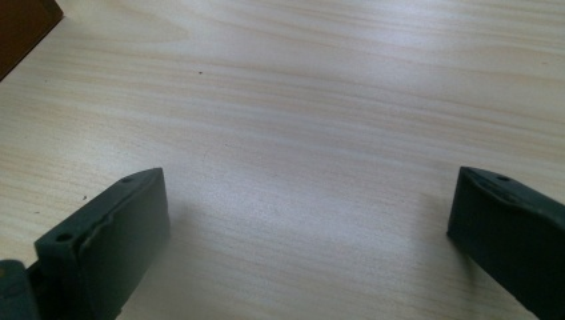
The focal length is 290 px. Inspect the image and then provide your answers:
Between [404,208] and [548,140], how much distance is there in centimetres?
6.8

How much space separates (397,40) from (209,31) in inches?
3.67

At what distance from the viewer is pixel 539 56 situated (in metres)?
0.135

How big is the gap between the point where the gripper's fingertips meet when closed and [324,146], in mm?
14

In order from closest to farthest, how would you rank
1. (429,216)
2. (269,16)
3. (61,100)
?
(429,216), (61,100), (269,16)

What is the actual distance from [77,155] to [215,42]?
7.9 centimetres

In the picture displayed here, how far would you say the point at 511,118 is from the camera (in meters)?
0.119

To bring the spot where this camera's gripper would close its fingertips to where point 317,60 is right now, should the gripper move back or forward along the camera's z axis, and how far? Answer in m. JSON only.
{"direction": "forward", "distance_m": 0.023}

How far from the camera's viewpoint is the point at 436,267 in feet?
0.307

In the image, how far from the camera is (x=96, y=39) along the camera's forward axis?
0.143 meters

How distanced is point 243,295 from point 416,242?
0.059 metres

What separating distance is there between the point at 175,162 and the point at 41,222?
0.050 meters

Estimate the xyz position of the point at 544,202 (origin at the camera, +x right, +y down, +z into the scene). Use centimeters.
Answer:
(5.8, 0.9, 6.3)

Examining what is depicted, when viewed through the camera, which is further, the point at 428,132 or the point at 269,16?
the point at 269,16

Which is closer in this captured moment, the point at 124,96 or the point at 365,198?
the point at 365,198

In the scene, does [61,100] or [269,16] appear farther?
[269,16]

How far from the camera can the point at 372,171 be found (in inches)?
4.28

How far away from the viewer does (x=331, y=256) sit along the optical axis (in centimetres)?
9.5

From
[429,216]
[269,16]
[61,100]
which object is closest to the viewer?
[429,216]

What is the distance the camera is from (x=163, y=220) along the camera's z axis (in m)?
0.084

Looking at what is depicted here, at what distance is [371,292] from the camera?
90 millimetres

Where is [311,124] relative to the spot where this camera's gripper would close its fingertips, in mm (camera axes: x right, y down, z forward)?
(3, -21, 6)

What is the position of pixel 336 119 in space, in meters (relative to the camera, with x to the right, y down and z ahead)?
(0.022, -0.017, 0.120)

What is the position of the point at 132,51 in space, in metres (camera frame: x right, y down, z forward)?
(-0.072, -0.052, 0.139)

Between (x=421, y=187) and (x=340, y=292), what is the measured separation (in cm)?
4.8

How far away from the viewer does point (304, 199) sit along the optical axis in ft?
0.341

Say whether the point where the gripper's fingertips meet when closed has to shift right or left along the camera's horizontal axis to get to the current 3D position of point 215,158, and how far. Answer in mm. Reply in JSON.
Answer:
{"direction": "left", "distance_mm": 35}
